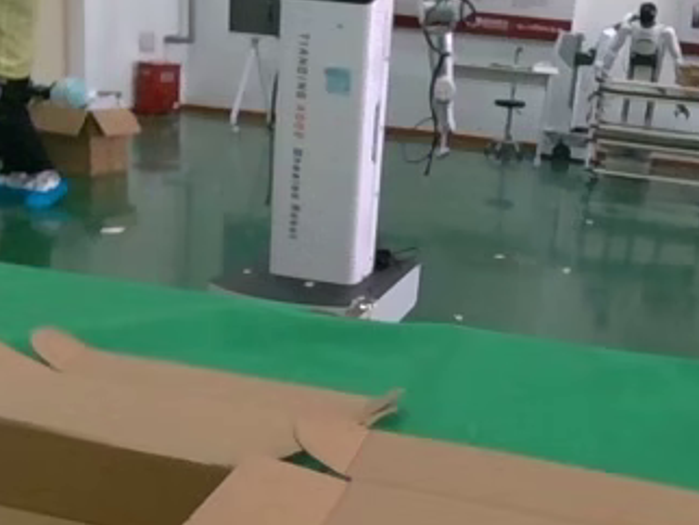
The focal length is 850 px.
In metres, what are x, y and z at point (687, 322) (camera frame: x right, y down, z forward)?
(1.435, 0.252, 3.461)

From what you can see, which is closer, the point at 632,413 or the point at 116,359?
the point at 632,413

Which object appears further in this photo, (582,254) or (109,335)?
(582,254)

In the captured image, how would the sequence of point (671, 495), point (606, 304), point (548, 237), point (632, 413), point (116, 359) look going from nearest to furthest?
point (671, 495) < point (632, 413) < point (116, 359) < point (606, 304) < point (548, 237)

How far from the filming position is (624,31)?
6158 millimetres

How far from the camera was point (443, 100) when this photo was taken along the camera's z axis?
290.9 centimetres

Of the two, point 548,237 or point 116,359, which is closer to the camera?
point 116,359

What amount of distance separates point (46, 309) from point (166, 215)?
13.012 feet

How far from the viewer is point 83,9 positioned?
690.5cm

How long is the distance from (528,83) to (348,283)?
4.512m

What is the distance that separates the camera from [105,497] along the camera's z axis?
1.558 ft

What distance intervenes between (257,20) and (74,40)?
1.385m

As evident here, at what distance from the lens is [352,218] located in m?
2.616

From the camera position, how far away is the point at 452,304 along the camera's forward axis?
349.7cm

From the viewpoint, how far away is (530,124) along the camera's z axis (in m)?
6.743

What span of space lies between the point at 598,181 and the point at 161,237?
10.995 feet

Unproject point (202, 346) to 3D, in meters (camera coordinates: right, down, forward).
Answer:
(-0.122, 0.072, 0.747)

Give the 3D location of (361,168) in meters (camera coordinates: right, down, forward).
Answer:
(0.043, -0.280, 2.584)

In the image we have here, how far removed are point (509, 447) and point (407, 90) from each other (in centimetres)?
550.0

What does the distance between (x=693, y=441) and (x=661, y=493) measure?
0.200 m

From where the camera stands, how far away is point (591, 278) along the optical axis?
3965mm

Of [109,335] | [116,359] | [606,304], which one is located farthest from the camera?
[606,304]

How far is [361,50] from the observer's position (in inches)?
98.54
